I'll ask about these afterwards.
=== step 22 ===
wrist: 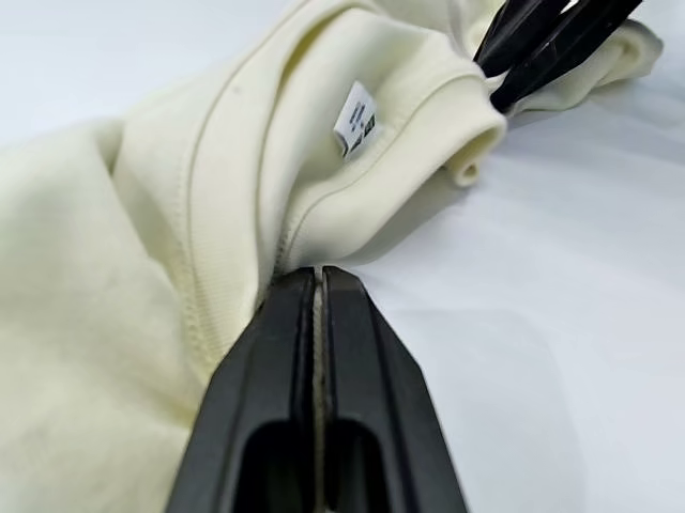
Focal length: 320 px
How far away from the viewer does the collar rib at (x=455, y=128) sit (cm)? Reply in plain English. The depth is 10.0 cm.
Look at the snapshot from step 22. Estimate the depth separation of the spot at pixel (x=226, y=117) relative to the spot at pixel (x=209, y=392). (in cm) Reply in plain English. By about 2.5 cm.
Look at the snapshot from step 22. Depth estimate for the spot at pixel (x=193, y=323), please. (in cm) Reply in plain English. About 7.9 cm from the camera.
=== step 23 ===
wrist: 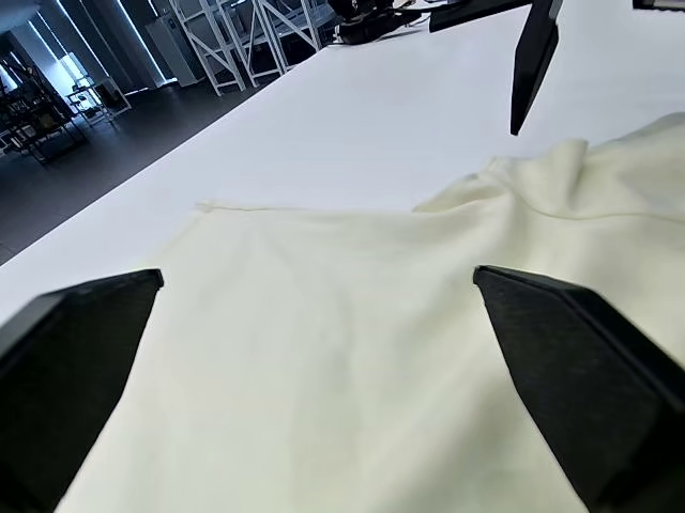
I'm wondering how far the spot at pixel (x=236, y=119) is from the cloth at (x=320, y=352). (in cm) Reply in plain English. Approximately 53.2 cm.
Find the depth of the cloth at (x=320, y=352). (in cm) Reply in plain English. About 17.2 cm.
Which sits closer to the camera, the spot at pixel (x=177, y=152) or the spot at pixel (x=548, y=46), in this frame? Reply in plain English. the spot at pixel (x=548, y=46)
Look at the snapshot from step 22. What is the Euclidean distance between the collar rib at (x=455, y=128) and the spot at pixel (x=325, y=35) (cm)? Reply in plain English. Straight line: 4.6 cm.
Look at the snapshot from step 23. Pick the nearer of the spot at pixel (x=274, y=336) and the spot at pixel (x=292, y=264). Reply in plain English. It looks like the spot at pixel (x=274, y=336) is nearer.
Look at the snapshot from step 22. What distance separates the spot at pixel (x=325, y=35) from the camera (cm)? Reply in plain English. Around 9.2 cm.
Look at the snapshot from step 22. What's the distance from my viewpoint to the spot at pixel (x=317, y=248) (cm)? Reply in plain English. Approximately 9.1 cm.
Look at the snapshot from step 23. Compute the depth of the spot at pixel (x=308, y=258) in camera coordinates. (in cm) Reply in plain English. Maybe 23.3 cm.
